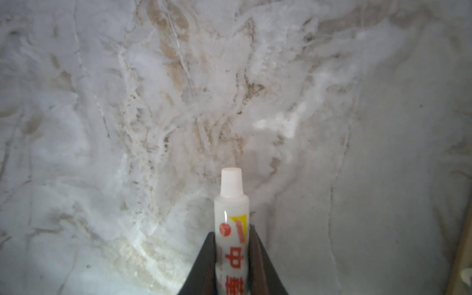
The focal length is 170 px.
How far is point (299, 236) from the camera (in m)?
0.097
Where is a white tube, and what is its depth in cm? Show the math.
Pixel: (235, 283)
Edge pixels: (214, 231), (248, 231)
Size in pixels = 248 - 214 = 34 px
Actual size ~ 1.6 cm
Depth = focal length * actual size / size in pixels = 170 * 1.6 / 34 = 8.0 cm
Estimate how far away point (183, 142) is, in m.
0.101
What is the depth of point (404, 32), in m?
0.102
